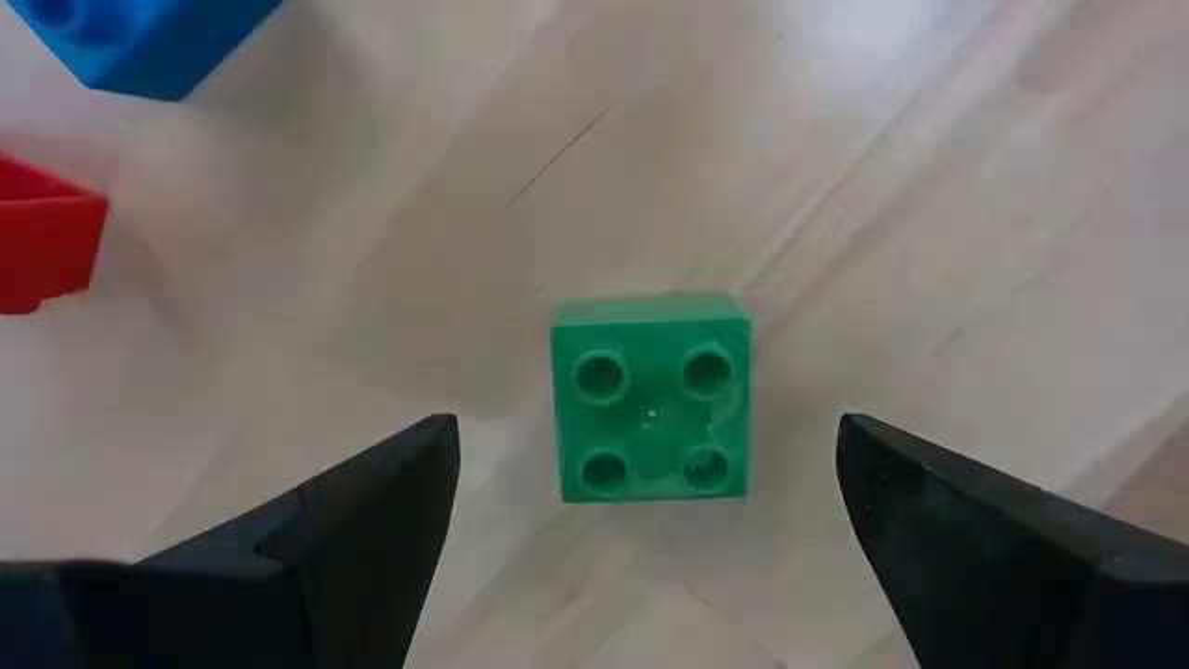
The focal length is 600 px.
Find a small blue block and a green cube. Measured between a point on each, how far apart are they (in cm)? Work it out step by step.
Small blue block: pixel (142, 47), depth: about 8.7 cm
Green cube: pixel (651, 352), depth: about 9.2 cm
Offset in the image plane: about 8.7 cm
Depth offset = 9.2 - 8.7 = 0.5 cm
Distance = sqrt(offset in the image plane^2 + depth offset^2) = sqrt(8.7^2 + 0.5^2) = 8.7 cm
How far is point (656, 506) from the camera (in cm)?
12.6
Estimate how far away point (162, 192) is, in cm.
11.1
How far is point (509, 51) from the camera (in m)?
0.103
